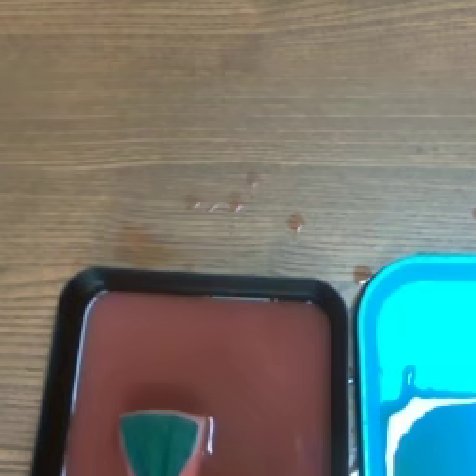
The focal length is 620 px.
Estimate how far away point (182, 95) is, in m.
0.51
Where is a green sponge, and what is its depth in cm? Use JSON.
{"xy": [163, 450], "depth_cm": 37.1}
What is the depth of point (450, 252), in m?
0.43
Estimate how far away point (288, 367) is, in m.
0.41
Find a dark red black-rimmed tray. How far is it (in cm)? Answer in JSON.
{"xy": [208, 322], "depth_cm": 42.3}
